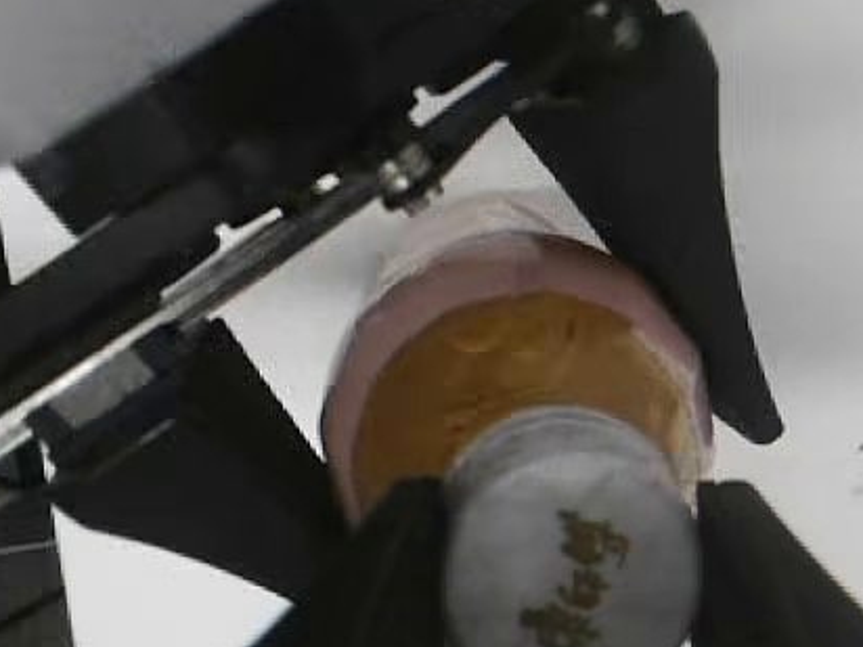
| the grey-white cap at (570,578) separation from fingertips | 14 millimetres |
